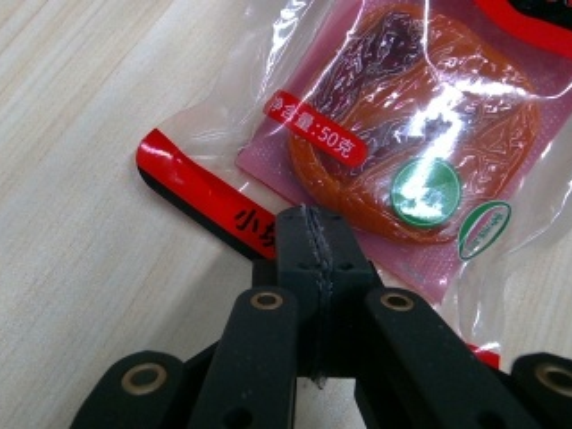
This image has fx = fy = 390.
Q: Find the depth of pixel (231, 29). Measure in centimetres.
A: 13.2 centimetres, roughly.
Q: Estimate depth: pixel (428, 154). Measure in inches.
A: Roughly 4.3 inches from the viewpoint.
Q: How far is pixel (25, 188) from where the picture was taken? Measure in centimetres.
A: Depth: 10.8 centimetres.
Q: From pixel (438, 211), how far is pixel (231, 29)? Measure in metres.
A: Straight line: 0.091 metres.
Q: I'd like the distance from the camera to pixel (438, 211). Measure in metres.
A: Estimated at 0.110 metres.
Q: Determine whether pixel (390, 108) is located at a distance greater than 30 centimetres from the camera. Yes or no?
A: No
